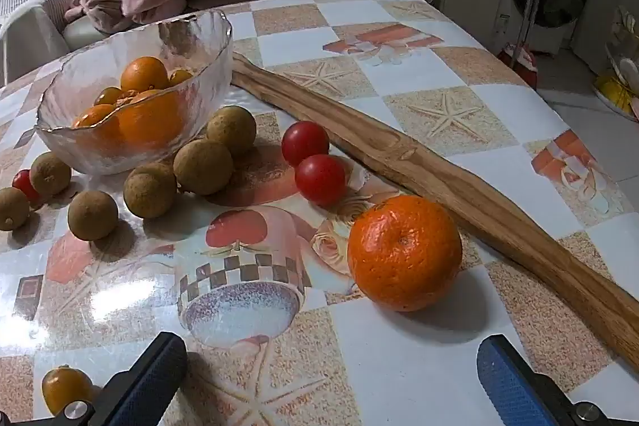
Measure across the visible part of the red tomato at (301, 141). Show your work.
Actual span ≈ 2.2 cm
Edge pixels: (281, 150), (325, 131)
Span in pixels = √((325 - 281)² + (150 - 131)²) = 48 px
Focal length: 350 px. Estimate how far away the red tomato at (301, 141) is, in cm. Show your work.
Depth = focal length × actual span / span in pixels = 350 × 2.2 / 48 = 16.0 cm
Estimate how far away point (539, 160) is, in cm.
16.9
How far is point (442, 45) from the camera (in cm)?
25.2
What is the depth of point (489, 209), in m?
0.135
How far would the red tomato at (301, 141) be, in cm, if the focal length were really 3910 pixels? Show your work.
Depth = focal length × actual span / span in pixels = 3910 × 2.2 / 48 = 179.2 cm
